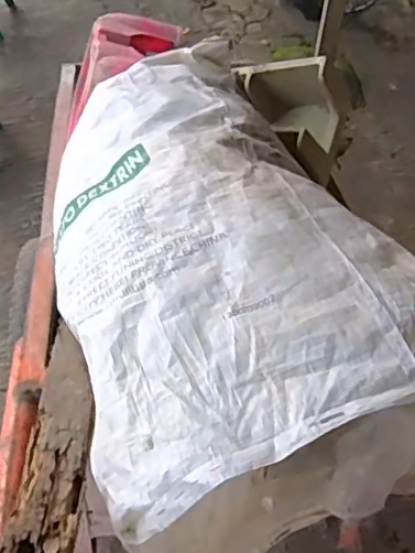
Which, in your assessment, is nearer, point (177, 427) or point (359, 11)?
point (177, 427)

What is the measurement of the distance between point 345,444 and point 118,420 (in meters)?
0.277

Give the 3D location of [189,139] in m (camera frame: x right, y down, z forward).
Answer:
(-0.021, -0.163, 0.750)

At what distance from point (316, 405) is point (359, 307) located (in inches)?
3.96

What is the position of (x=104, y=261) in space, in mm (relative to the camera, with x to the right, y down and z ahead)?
(-105, -16, 654)

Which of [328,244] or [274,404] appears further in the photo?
[328,244]

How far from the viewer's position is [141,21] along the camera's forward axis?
121.4 cm

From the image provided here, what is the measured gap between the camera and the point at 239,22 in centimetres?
269.5

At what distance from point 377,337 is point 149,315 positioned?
20.0 centimetres

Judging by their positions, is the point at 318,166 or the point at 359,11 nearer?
the point at 318,166

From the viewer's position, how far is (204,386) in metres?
0.526

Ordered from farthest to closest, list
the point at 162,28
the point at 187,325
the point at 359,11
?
the point at 359,11 > the point at 162,28 > the point at 187,325

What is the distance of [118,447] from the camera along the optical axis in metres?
0.530

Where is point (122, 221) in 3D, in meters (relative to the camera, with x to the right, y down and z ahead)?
(-0.090, -0.059, 0.682)

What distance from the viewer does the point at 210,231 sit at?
629mm

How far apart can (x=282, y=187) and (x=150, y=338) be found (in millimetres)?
218

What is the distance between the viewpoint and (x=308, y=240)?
0.608 meters

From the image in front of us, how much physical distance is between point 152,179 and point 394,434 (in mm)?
373

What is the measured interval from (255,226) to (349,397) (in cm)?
19.8

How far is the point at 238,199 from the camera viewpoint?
2.145 feet

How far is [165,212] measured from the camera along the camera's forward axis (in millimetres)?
670

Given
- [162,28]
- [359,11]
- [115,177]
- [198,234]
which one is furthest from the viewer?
[359,11]

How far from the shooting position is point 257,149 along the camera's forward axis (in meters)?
0.769
